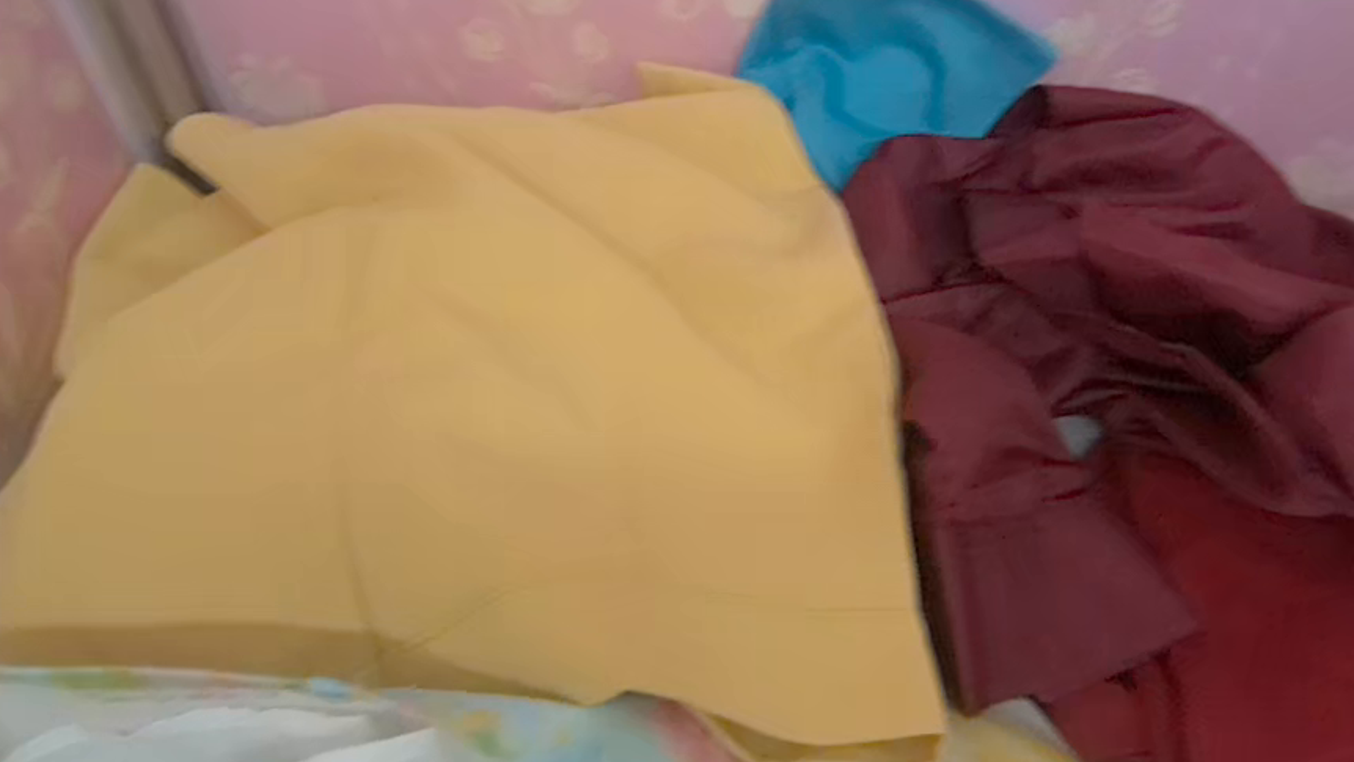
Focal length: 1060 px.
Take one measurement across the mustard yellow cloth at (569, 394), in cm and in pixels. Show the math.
Physical span ~ 29.8 cm
Edge pixels: (60, 336), (899, 433)
Span in the image = sqrt((899 - 60)**2 + (433 - 336)**2) = 845 px
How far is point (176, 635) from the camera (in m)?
0.318
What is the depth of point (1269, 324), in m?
0.356
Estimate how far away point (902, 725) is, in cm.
29.3
